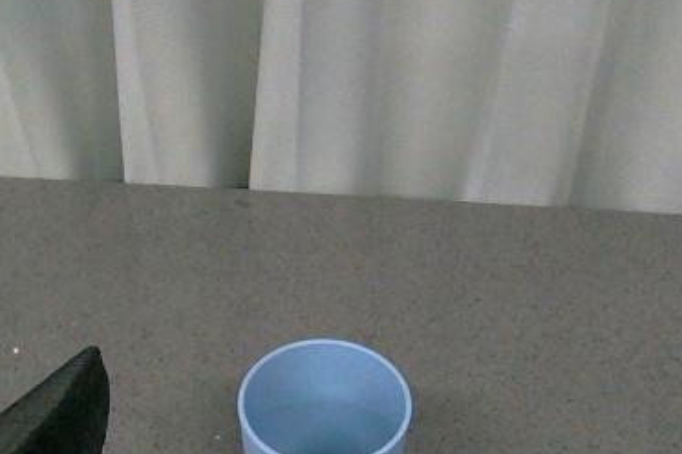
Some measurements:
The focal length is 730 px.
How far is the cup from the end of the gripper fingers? 29.7 centimeters
